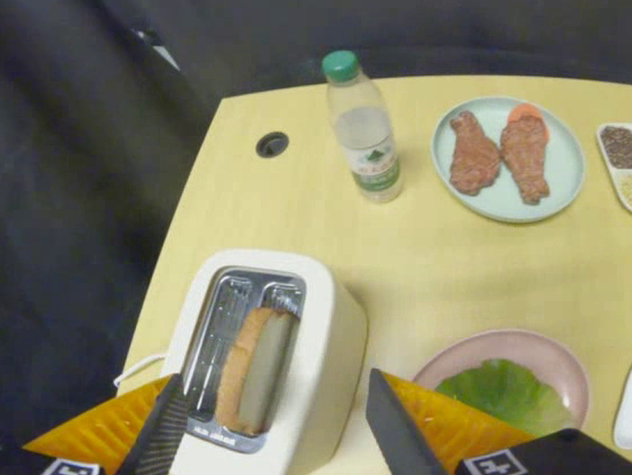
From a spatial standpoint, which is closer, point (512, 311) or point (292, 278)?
point (292, 278)

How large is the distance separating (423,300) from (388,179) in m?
0.16

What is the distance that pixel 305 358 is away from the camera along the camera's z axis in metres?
0.24

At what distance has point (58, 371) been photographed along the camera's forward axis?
55.7 cm

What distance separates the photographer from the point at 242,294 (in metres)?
0.28

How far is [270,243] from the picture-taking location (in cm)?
48.7

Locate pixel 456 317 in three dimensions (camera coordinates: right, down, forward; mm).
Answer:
(152, 98, 376)

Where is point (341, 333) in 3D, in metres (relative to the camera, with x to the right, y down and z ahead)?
(0.020, 0.083, 0.275)

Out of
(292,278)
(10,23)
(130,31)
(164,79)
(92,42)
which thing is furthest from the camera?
(164,79)

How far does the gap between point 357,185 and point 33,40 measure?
0.58 m

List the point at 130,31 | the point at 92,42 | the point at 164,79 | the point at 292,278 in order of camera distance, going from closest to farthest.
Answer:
the point at 292,278 → the point at 92,42 → the point at 130,31 → the point at 164,79

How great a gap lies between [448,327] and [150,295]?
1.295 ft

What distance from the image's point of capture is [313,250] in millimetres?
467

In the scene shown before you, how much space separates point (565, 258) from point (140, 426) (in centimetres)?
44.2

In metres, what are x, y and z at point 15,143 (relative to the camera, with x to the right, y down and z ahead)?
(-0.464, -0.169, 0.429)

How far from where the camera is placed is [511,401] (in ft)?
0.96

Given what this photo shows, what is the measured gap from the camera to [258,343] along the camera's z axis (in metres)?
0.20

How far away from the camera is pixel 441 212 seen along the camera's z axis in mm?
446

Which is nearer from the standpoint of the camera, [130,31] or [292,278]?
[292,278]

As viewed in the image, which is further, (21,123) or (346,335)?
(21,123)

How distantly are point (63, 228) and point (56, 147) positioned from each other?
0.16m

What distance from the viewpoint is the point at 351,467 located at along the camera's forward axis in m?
0.32

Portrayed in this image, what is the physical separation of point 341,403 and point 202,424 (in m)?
0.13
